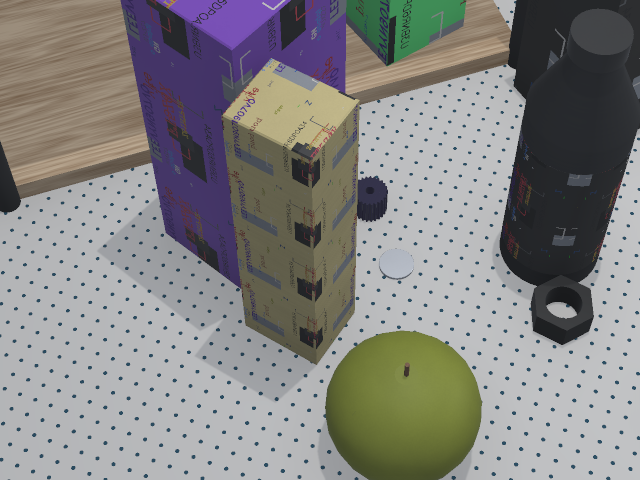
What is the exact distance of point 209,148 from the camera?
0.66 m

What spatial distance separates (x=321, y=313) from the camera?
693 millimetres

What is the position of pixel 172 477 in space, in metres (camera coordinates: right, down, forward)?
(-0.079, 0.127, 0.694)

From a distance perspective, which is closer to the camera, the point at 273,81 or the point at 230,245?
the point at 273,81

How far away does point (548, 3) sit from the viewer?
2.491 ft

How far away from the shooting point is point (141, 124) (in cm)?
81.2

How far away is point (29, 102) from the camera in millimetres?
823

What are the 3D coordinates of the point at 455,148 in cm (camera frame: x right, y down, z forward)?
(8.6, -5.8, 81.6)

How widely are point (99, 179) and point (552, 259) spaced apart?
283 millimetres

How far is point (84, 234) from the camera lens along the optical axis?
78.3cm

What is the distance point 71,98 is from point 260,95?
0.27 m

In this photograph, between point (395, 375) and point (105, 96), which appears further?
point (105, 96)

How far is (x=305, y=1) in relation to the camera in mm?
604

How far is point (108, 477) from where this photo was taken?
0.69 metres

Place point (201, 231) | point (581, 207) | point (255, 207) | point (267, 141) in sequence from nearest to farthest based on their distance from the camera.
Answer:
point (267, 141)
point (255, 207)
point (581, 207)
point (201, 231)

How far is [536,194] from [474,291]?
3.46 inches

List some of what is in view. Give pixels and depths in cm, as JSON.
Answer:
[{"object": "gear", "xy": [371, 199], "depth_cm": 77.3}, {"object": "nut", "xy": [568, 296], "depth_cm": 74.5}]

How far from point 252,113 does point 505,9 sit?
349mm
